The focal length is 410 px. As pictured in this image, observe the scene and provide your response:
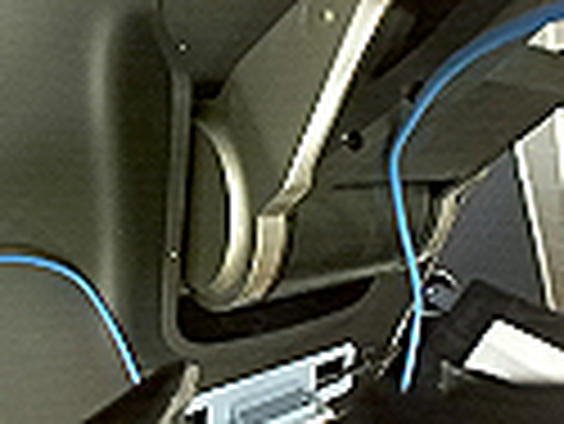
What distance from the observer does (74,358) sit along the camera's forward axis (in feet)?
0.781

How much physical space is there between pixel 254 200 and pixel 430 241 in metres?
0.147

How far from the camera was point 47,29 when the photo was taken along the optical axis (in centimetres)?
20.4

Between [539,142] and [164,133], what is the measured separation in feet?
4.222

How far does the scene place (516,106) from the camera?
0.190 m

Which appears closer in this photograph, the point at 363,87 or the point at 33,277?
the point at 363,87

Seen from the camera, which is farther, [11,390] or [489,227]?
[489,227]

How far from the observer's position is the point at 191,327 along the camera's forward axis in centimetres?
28.2

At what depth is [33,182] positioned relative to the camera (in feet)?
0.685

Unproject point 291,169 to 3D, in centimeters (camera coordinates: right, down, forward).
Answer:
(0.4, -1.9, 18.1)

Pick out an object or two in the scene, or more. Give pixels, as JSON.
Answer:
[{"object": "blue cable", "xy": [403, 205]}]

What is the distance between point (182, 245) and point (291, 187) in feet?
0.298

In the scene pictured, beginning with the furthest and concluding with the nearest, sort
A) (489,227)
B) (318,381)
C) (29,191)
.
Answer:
(489,227) → (318,381) → (29,191)

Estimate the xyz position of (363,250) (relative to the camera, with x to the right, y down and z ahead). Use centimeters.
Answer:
(4.8, 2.3, 24.9)

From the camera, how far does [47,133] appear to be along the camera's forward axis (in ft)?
0.689

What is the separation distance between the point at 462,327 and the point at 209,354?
85.9 cm

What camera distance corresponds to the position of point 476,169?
24.6 centimetres

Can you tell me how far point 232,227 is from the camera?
20.2cm
